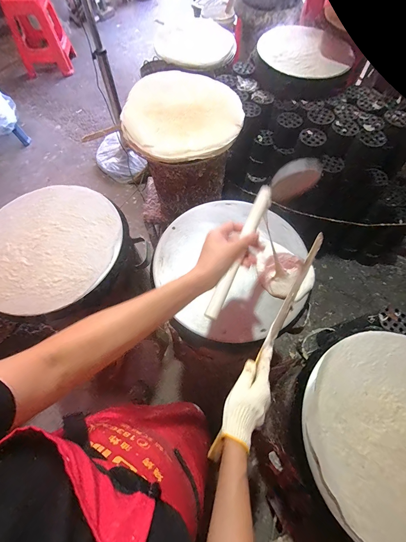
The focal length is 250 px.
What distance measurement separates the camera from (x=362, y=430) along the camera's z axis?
46.3 cm

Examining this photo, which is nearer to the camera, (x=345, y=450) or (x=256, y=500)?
(x=345, y=450)

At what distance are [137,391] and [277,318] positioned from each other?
975 mm

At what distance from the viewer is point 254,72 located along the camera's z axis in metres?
1.145

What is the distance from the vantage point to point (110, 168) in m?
1.708

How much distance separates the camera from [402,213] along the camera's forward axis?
116.3cm

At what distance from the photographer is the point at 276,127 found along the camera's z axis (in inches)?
41.45

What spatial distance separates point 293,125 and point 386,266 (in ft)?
3.177

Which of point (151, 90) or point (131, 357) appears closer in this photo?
point (151, 90)

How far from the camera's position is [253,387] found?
0.452 meters

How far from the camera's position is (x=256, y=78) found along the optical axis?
3.743ft

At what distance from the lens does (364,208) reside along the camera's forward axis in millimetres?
1179

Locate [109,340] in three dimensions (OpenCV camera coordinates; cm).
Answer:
(-12.2, 9.1, 33.2)

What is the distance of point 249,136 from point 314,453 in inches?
44.44

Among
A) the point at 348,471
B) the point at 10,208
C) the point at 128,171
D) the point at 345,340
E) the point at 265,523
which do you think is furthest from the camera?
the point at 128,171

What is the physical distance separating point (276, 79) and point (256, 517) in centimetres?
178.5

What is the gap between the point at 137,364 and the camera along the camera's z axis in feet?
4.209

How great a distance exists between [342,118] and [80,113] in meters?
2.033

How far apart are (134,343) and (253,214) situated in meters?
0.273

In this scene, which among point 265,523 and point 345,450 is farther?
point 265,523

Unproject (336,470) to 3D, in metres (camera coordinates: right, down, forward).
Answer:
(0.226, 0.339, 0.432)

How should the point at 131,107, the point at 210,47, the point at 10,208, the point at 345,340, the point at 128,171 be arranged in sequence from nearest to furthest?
1. the point at 345,340
2. the point at 10,208
3. the point at 131,107
4. the point at 210,47
5. the point at 128,171

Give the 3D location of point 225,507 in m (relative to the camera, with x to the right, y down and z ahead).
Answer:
(0.031, 0.324, 0.348)
